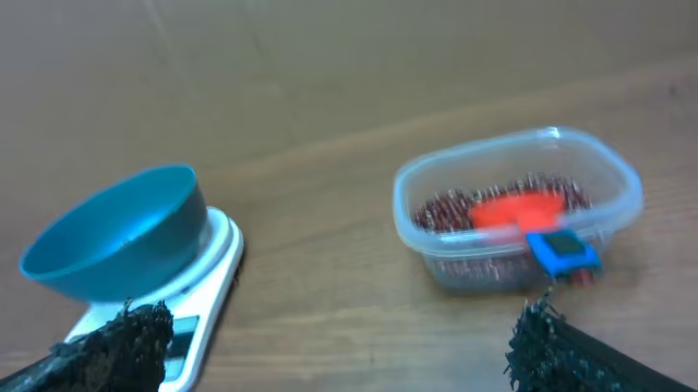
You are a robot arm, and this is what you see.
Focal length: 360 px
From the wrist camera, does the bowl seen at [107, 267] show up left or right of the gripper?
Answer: Pretty sure it's left.
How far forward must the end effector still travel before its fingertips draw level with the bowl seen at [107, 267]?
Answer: Looks like 15.9 cm.
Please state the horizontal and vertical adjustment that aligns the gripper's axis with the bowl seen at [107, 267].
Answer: The gripper should go 19.3 cm to the left and 9.9 cm down.
